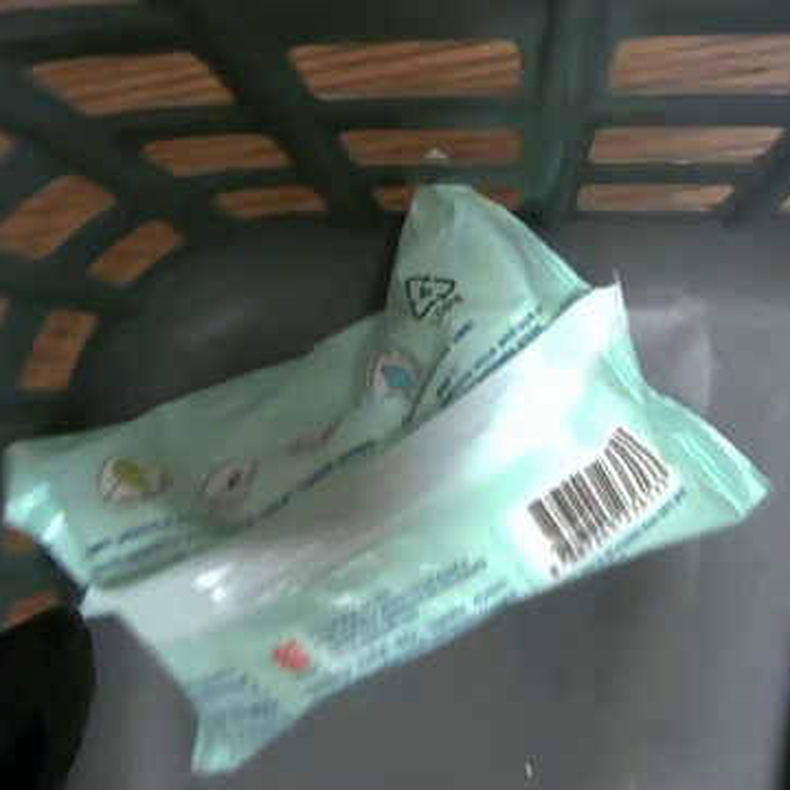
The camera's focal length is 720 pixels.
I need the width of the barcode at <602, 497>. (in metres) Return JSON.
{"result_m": 0.012}
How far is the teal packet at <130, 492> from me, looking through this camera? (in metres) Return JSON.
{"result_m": 0.128}
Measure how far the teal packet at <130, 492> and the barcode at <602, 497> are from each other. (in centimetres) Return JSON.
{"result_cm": 8.4}
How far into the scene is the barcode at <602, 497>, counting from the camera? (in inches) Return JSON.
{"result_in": 4.7}
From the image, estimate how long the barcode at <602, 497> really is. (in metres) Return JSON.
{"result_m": 0.024}
